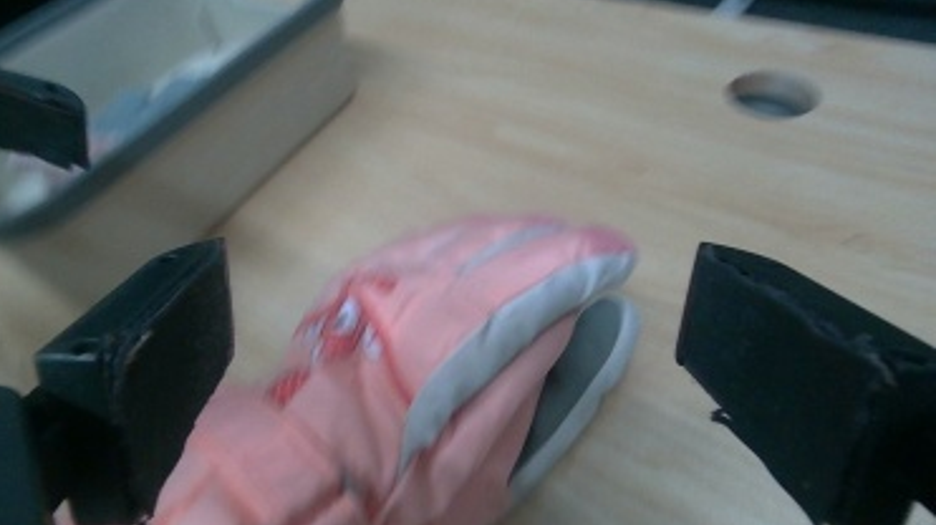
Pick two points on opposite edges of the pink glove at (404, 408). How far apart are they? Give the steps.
Real span ≈ 9.5 cm
Opposite edges: (313, 310), (502, 513)
Span in the image = √((502 - 313)² + (513 - 310)²) = 277 px
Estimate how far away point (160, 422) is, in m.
0.069
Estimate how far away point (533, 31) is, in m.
0.435
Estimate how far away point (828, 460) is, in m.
0.063
